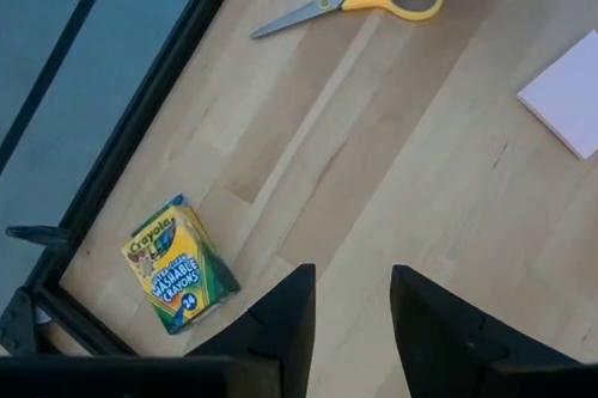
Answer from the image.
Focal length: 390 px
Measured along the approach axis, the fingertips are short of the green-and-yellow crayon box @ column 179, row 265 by 0.219 m.
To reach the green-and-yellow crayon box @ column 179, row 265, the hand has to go left.
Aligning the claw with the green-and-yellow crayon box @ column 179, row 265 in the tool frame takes 0.138 m to the left and 0.105 m down.
